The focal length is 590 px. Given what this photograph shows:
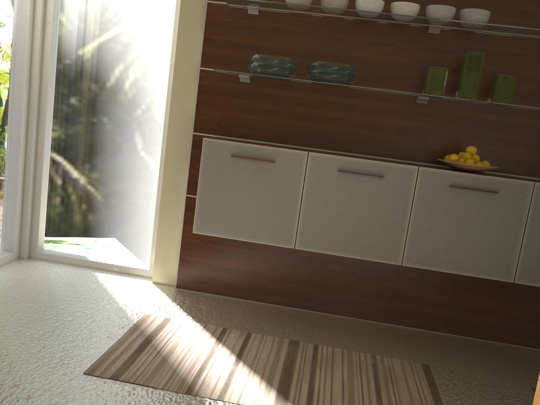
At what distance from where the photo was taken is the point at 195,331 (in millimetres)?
3176

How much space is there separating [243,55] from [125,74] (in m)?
0.84

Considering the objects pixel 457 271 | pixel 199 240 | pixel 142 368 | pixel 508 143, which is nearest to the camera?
pixel 142 368

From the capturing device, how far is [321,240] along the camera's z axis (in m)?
3.40

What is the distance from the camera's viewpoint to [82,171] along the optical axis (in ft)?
13.2

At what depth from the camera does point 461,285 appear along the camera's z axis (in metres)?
3.69

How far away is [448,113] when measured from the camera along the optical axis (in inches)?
141

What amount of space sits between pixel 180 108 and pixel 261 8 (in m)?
0.79

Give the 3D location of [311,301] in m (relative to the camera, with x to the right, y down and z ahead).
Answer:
(0.27, 0.64, 3.80)

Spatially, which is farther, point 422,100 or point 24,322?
point 422,100

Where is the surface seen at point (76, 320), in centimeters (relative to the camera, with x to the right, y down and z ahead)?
(-104, 63, 310)

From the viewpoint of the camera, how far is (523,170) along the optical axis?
140 inches

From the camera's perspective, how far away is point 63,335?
2.87 m

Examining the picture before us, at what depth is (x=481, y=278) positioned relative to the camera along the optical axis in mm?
3670

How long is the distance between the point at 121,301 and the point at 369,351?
1487 mm

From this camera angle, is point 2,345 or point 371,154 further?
point 371,154

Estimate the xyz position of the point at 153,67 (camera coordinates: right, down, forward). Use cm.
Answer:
(-77, -90, 388)

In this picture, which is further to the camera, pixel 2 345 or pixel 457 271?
pixel 457 271

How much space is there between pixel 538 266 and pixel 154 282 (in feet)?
7.76

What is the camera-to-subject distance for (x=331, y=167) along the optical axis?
334 cm

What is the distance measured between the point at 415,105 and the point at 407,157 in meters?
0.31

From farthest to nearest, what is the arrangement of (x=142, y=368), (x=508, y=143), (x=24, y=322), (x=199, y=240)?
(x=199, y=240) → (x=508, y=143) → (x=24, y=322) → (x=142, y=368)

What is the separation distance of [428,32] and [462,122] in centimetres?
57
